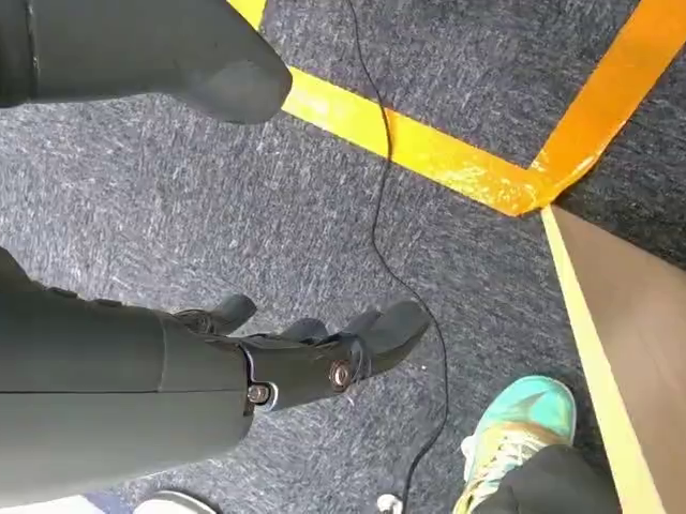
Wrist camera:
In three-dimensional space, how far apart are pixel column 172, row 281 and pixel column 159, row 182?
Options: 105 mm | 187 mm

187 mm

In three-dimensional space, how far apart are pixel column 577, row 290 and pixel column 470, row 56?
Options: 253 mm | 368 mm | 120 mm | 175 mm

368 mm

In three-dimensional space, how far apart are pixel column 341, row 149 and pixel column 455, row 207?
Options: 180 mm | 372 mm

180 mm

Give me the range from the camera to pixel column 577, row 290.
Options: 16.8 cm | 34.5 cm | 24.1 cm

34.5 cm

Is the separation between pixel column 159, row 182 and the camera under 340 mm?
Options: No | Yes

No

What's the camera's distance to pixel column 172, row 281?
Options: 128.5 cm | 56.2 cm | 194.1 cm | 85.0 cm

85.0 cm

